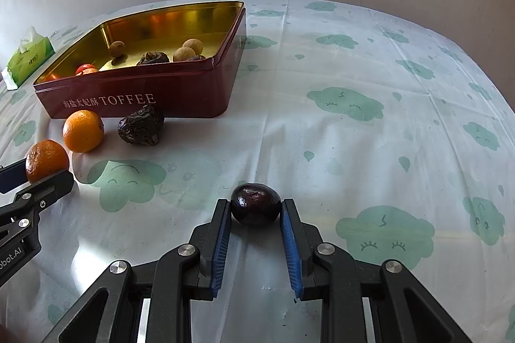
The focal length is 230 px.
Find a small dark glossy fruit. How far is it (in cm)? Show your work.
Location: (255, 203)
Edges: (230, 204), (280, 204)
Size in pixels = 280 - 230 = 50 px
Real size ≈ 2.6 cm
Depth = focal length × real size / size in pixels = 230 × 2.6 / 50 = 12.0 cm
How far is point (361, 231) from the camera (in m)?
0.119
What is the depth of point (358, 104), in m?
0.192
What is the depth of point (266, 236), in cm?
12.1
